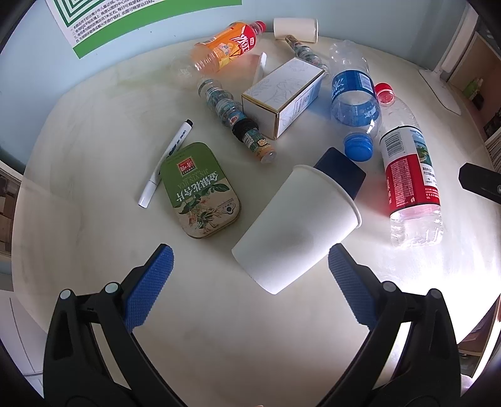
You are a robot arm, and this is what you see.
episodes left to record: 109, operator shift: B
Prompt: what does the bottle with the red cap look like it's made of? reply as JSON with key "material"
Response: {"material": "clear plastic"}

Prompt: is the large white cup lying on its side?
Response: Yes, it's tipped over on its side.

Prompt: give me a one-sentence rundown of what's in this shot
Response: A two-fingered gripper is over a pale round table holding drink bottles, paper cups, a marker, a small box and a green tin.

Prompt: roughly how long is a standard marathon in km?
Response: About 42.2 km

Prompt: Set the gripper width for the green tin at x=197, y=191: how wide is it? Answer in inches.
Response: 2.3

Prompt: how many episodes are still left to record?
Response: 109 episodes

